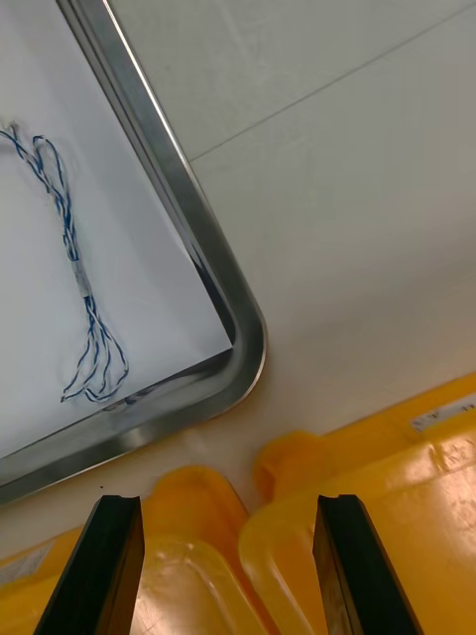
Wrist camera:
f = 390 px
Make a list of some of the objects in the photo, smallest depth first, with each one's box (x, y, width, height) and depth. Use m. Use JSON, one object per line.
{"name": "yellow plastic bin", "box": [0, 467, 277, 168], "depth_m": 0.169}
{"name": "metal tray", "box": [0, 0, 266, 504], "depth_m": 0.194}
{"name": "white paper sheet", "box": [0, 0, 230, 456], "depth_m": 0.210}
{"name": "blue and white string", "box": [0, 123, 129, 280], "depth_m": 0.221}
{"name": "yellow plastic bin", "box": [240, 411, 236, 224], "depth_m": 0.223}

